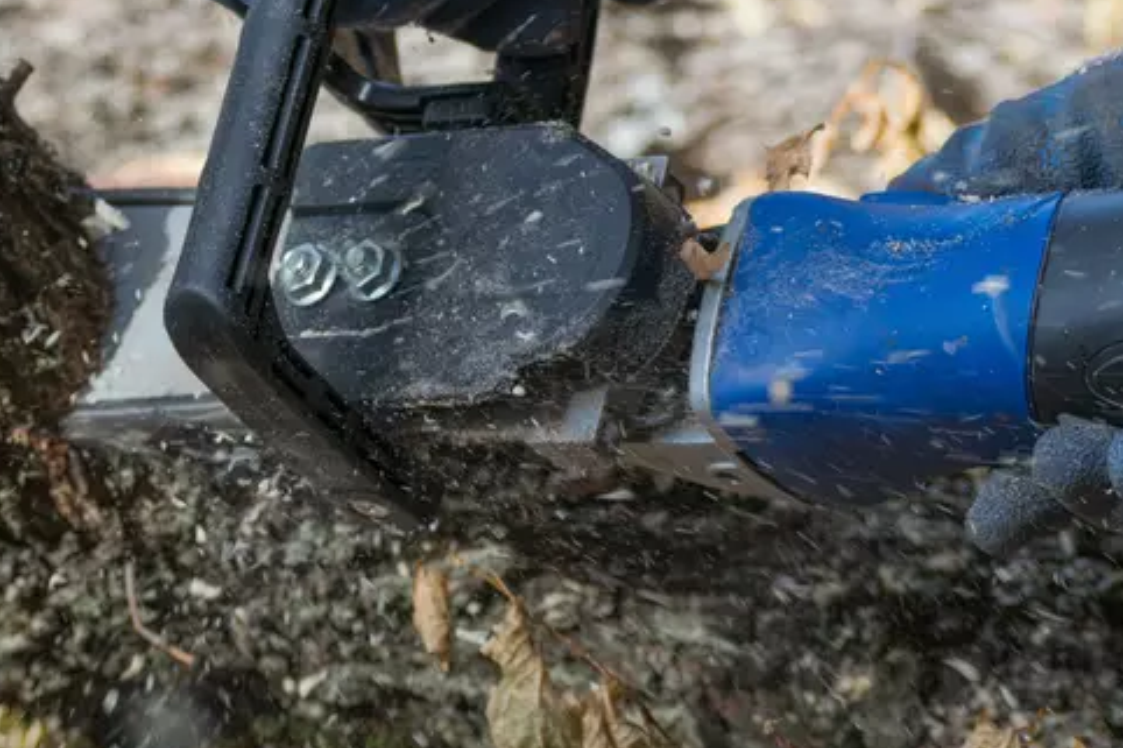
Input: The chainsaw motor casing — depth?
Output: Approx. 61.4 cm
